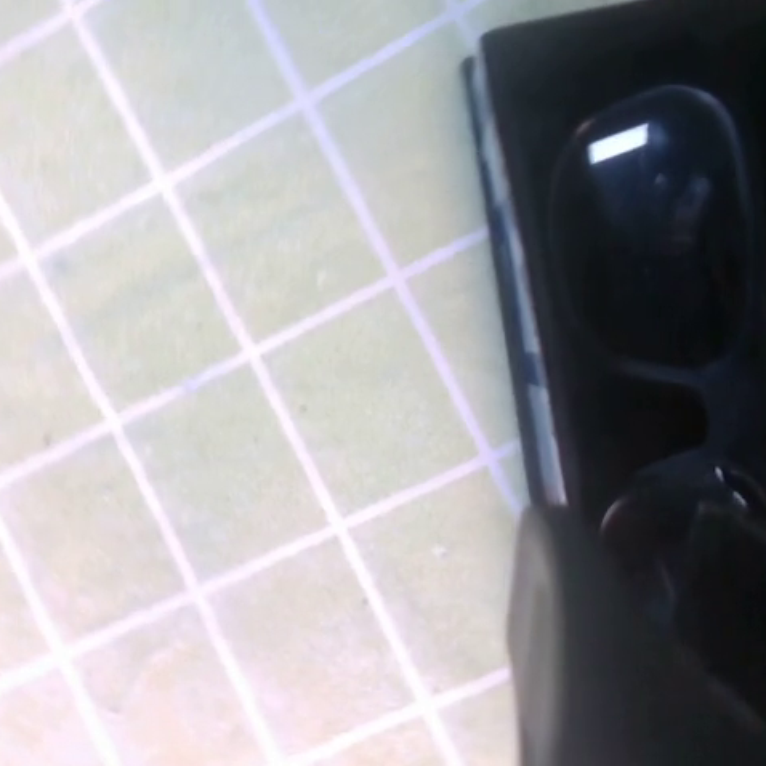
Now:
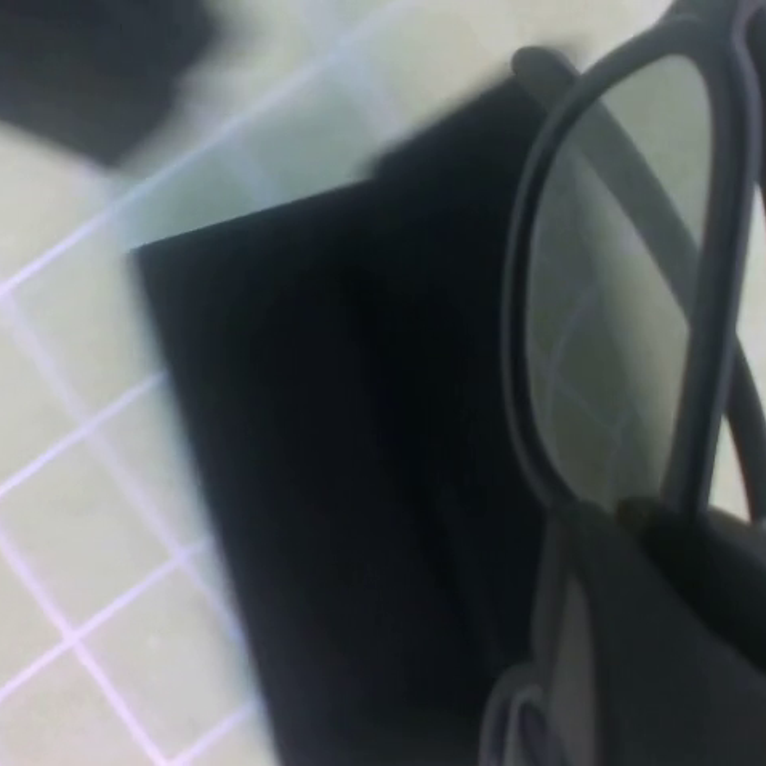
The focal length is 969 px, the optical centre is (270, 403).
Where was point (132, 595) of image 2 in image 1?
[409, 485]
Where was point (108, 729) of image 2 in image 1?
[355, 629]
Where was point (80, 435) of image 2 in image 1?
[382, 287]
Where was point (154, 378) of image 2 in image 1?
[485, 232]
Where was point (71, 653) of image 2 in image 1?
[327, 536]
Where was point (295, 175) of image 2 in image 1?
out of view
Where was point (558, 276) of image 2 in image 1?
out of view
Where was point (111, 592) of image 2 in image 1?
[386, 477]
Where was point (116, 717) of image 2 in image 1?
[366, 617]
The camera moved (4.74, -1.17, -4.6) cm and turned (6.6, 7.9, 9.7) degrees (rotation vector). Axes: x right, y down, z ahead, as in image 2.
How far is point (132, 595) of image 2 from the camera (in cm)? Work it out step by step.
In image 1: (409, 485)
Lens distortion: small
Without the rotation = (409, 485) rotated by (-6.6, -7.9, -9.7) degrees = (297, 584)
Disparity in x = 297 - 132 = 165 px
Pixels from centre = 297 - 270 = 27 px
Depth = (focal length * move right - pixels from centre * move ahead) / disparity = (969 * 4.74 - 27 * (-4.6)) / 165 = (4593.06 - (-124.2)) / 165 = 4717.26 / 165 = 28.6 cm
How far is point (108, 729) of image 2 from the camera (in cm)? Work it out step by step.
In image 1: (355, 629)
Lens distortion: small
Without the rotation = (355, 629) rotated by (-6.6, -7.9, -9.7) degrees = (270, 742)
Disparity in x = 270 - 108 = 162 px
Pixels from centre = 270 - 270 = 0 px
Depth = (focal length * move right - pixels from centre * move ahead) / disparity = (969 * 4.74 - 0 * (-4.6)) / 162 = (4593.06 - 0) / 162 = 4593.06 / 162 = 28.4 cm
